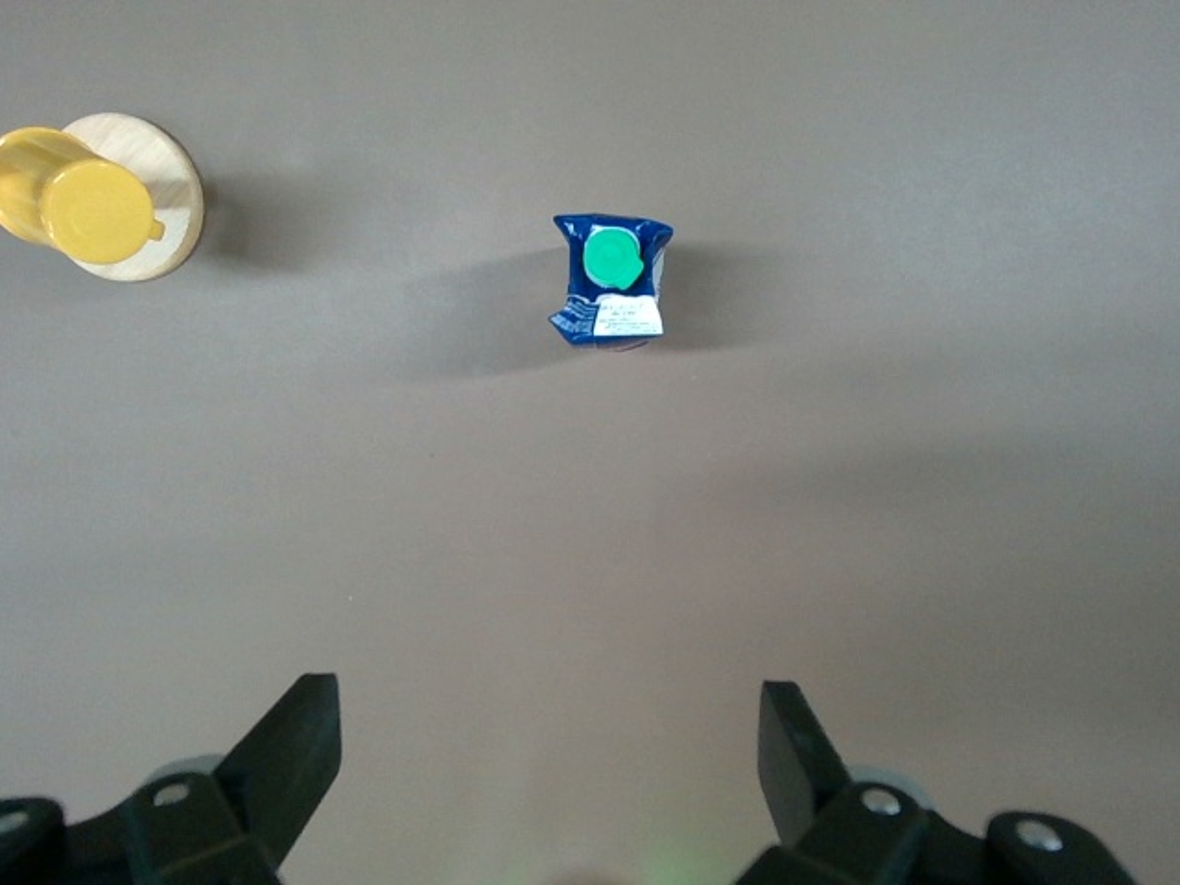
Operator: How far from the camera would you say the green cap at <613, 262> is?
1) 23.9 cm
2) 14.6 cm
3) 63.9 cm
4) 39.1 cm
Robot: 4) 39.1 cm
Operator: Is the green cap at <613, 262>'s width under 1 cm?
1) Yes
2) No
Robot: 2) No
